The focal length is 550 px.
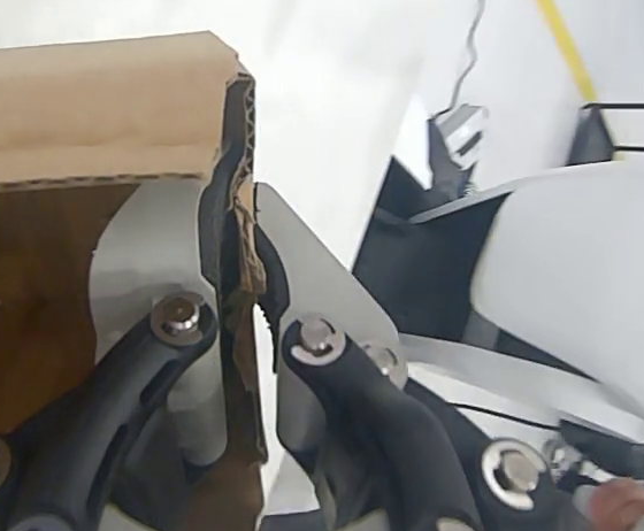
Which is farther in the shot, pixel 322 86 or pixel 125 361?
pixel 322 86

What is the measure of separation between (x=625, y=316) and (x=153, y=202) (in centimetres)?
43.0

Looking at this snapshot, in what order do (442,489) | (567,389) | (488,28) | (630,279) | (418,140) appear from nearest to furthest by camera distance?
(442,489), (630,279), (567,389), (418,140), (488,28)

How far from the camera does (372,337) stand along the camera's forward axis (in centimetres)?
9.6

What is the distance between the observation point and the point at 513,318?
0.51m

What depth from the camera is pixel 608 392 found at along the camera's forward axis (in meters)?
0.46

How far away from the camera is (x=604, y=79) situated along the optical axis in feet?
8.31

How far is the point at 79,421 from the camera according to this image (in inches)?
3.00

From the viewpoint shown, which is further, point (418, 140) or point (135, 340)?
point (418, 140)

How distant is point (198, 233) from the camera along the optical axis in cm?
9.8

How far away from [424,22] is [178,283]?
402 millimetres

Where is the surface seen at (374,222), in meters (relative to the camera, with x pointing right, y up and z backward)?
(0.079, 0.066, -0.853)

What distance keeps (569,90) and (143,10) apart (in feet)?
7.86

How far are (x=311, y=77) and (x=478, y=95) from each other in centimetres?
156.1

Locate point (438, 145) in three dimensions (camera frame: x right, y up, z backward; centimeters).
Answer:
(20.0, 20.6, -95.6)

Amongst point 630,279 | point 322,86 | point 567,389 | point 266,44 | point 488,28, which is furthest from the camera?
point 488,28

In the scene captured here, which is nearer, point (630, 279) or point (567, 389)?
point (630, 279)

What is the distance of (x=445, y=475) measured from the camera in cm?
7.4

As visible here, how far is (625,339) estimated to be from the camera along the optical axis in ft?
1.45

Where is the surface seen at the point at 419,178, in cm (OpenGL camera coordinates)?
(15.3, 13.8, -88.7)

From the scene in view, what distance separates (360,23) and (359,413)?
13.40 inches

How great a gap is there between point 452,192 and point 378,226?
0.19 m

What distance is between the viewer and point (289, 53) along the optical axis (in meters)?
0.32
